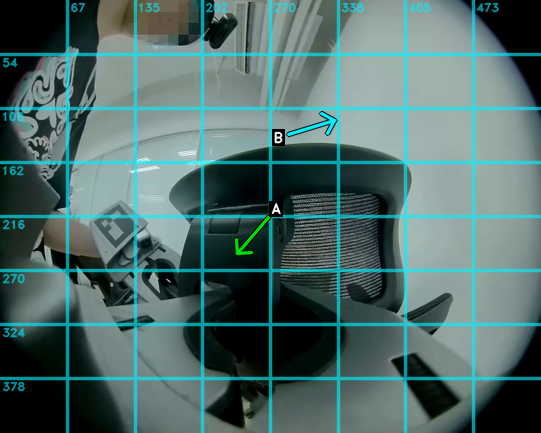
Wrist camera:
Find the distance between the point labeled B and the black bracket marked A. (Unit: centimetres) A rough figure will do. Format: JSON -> {"result_cm": 128}
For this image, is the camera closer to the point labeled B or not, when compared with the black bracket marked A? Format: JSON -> {"result": false}
